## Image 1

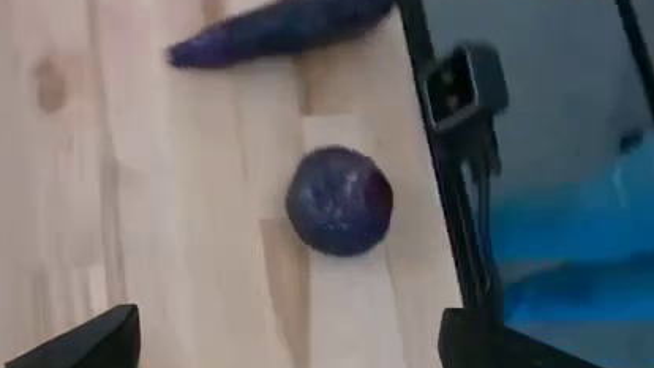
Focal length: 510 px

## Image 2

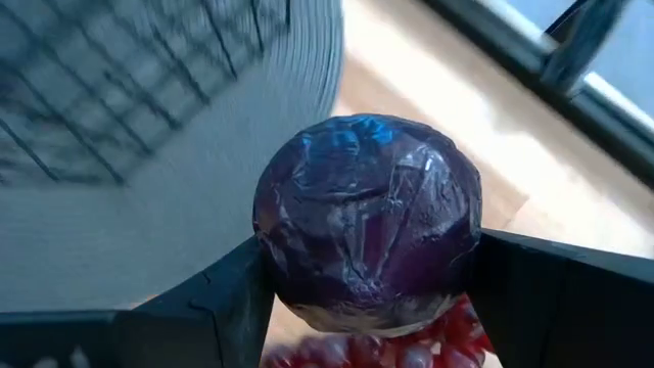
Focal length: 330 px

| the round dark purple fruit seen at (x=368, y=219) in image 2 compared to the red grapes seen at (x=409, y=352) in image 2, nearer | the round dark purple fruit |
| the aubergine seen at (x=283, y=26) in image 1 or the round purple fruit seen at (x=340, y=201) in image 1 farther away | the aubergine |
